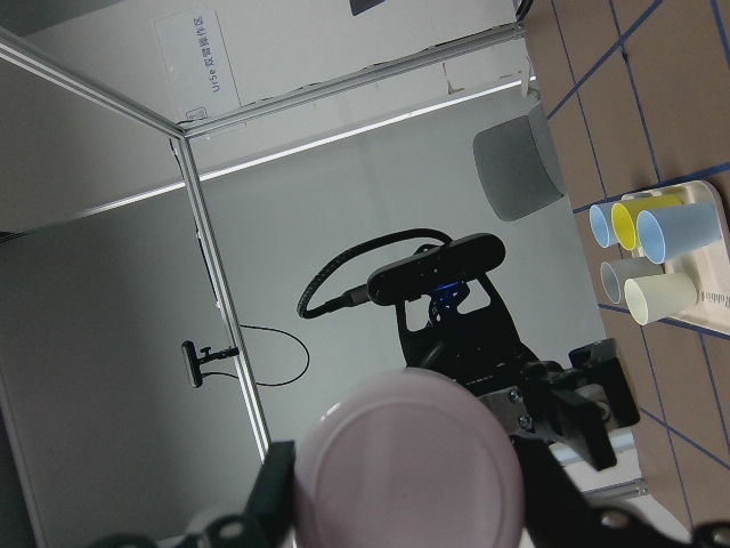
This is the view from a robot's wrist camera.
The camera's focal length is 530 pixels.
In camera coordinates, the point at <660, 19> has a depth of 0.716 metres.
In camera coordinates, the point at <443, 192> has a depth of 2.268 metres.
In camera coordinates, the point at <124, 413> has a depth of 2.480 metres.
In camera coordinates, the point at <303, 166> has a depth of 2.333 metres.
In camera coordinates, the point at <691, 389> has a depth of 0.943 metres.
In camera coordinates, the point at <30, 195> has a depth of 2.482 metres.
